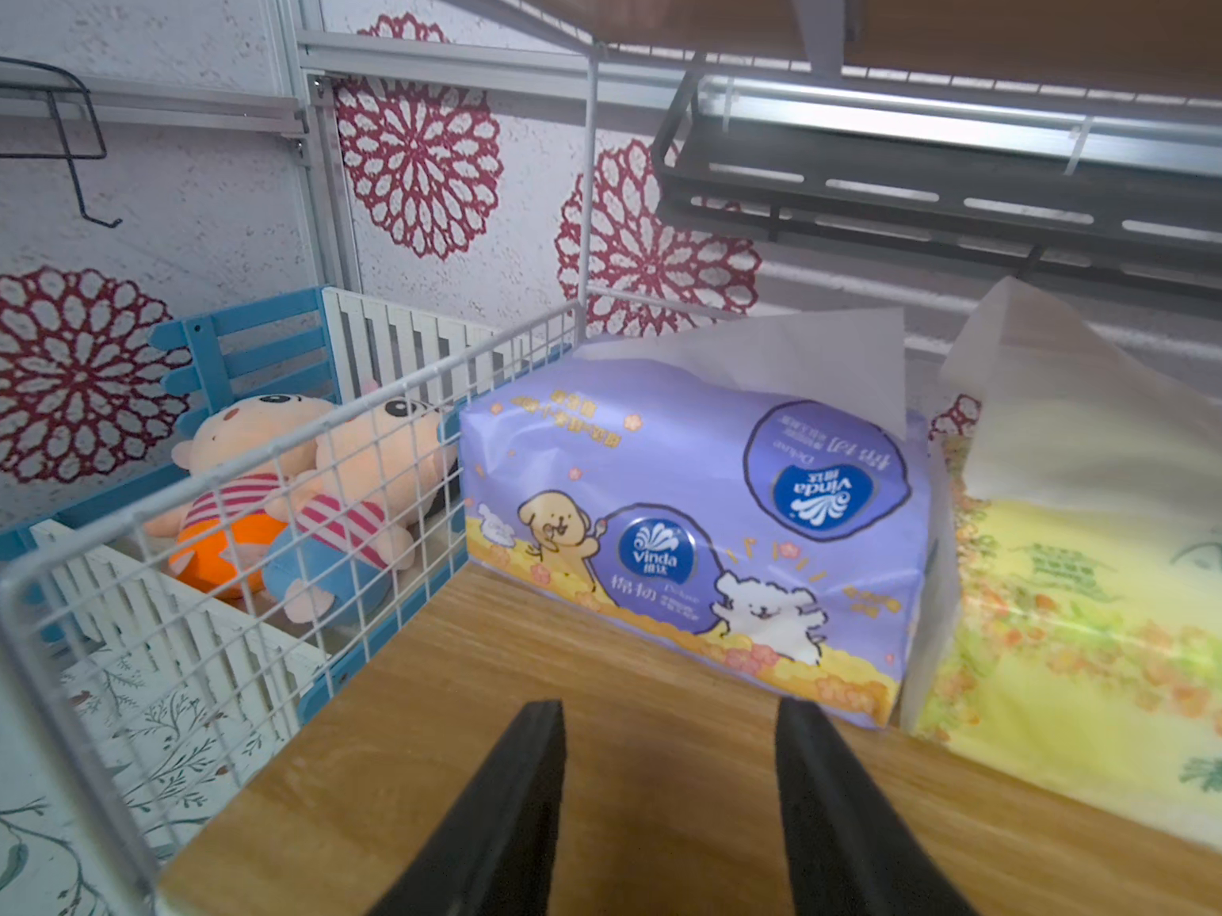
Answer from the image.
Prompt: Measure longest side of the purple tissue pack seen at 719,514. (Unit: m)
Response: Estimated 0.139 m.

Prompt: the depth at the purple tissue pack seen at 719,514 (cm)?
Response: Close to 14.5 cm.

